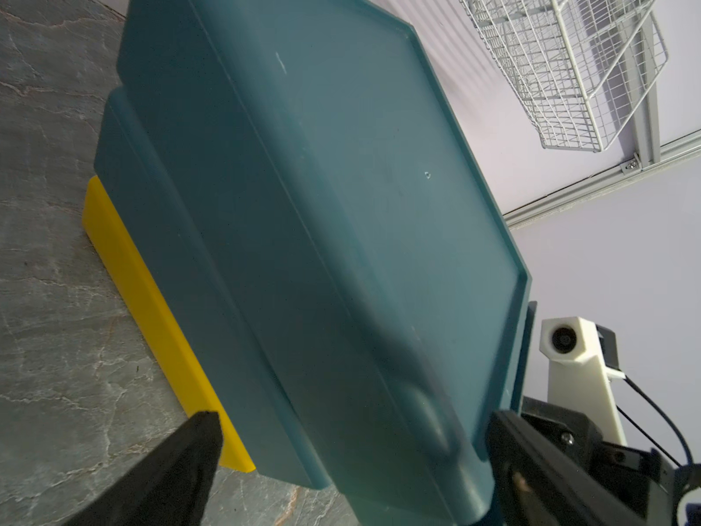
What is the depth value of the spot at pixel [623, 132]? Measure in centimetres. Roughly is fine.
about 58 centimetres

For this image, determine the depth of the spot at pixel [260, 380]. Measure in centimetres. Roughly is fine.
about 14 centimetres

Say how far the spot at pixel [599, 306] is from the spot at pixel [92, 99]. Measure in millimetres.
about 914 millimetres

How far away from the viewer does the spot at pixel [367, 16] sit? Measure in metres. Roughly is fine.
about 0.16 metres

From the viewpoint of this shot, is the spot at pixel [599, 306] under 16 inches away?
no

